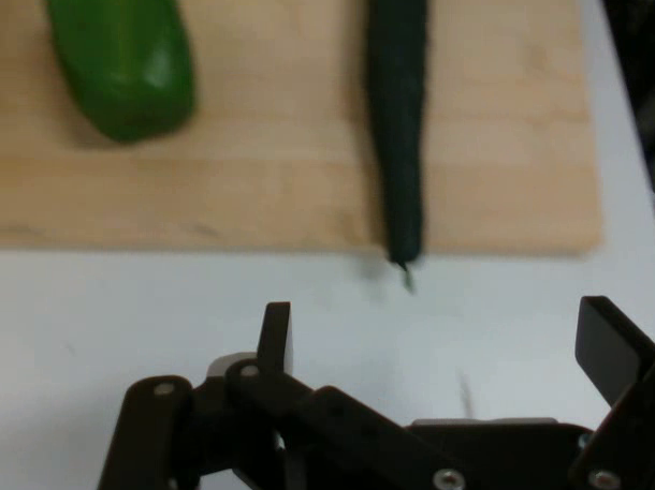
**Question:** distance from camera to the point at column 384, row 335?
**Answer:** 0.333 m, roughly.

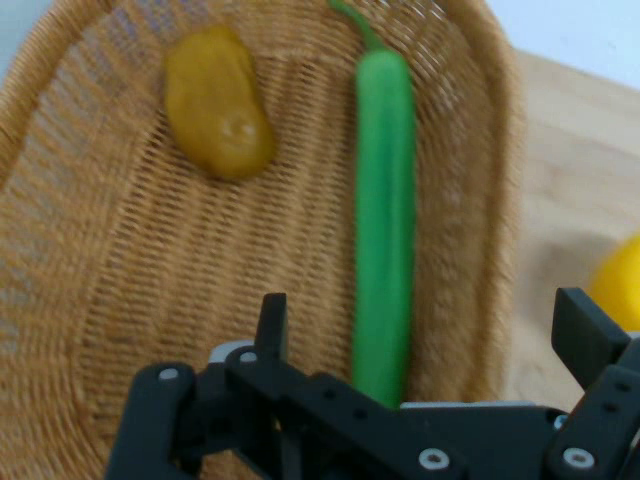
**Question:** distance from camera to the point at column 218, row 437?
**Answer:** 0.135 m, roughly.

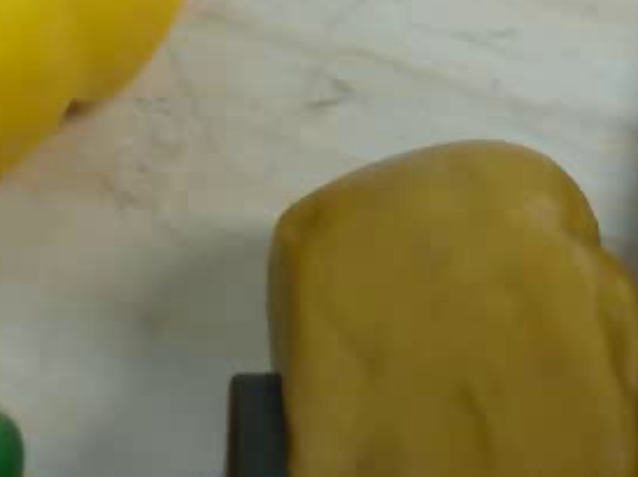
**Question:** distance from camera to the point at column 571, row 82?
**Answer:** 0.294 m, roughly.

